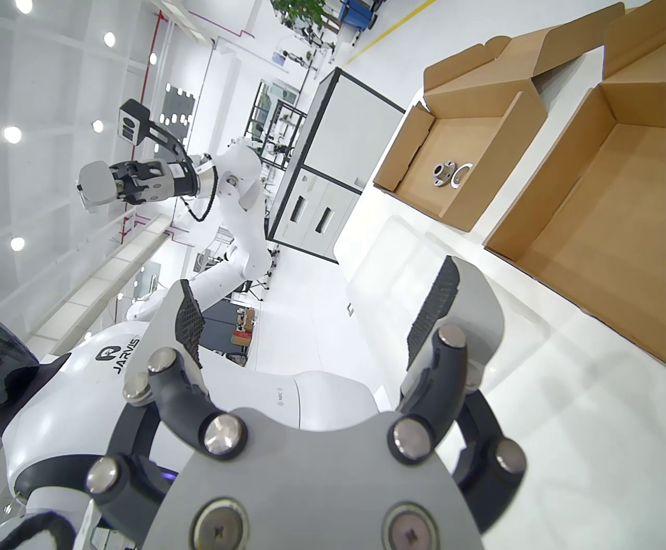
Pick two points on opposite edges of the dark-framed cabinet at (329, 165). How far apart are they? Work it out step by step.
Physical span ~ 75.5 cm
Edges: (291, 248), (367, 86)
Span in pixels = sqrt((367 - 291)**2 + (248 - 86)**2) = 179 px
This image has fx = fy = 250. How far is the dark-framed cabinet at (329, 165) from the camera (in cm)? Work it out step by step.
Depth = focal length * physical span / span in pixels = 250 * 75.5 / 179 = 105.4 cm
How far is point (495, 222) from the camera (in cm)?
38.2
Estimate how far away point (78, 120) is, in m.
3.573
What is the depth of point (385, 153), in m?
0.807
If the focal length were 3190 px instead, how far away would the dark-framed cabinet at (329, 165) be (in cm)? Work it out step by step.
Depth = focal length * physical span / span in pixels = 3190 * 75.5 / 179 = 1345.5 cm
